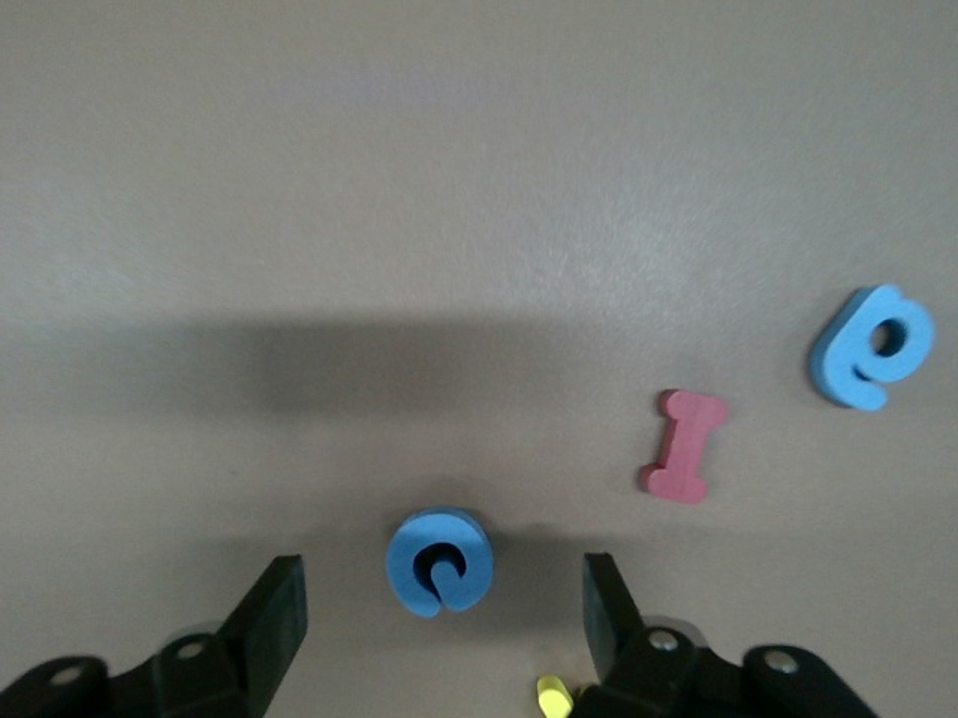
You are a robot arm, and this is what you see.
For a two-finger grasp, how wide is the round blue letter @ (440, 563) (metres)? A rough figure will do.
Maybe 0.03 metres.
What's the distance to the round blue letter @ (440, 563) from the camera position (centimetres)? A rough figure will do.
17 centimetres or so.
